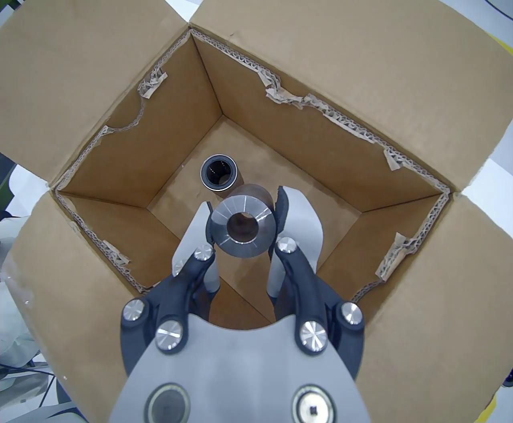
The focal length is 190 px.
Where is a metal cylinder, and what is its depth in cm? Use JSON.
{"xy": [219, 174], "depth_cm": 29.3}
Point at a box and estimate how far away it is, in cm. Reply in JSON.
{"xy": [373, 107], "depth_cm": 15.0}
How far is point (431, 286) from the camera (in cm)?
13.1
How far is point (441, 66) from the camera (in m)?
0.136
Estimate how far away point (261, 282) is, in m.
0.294
